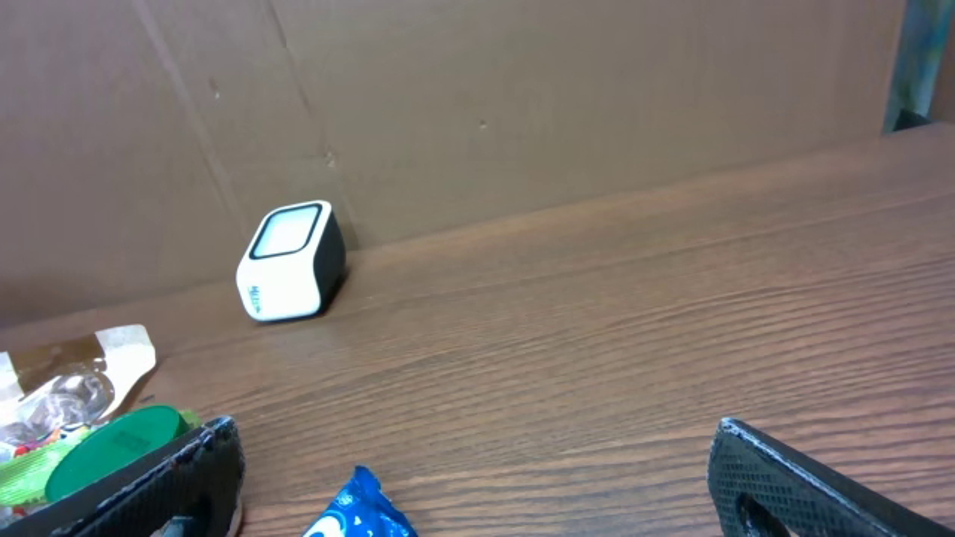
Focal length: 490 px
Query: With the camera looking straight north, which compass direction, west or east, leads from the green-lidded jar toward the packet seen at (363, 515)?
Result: east
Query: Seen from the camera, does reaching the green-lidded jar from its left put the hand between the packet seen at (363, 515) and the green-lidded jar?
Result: no
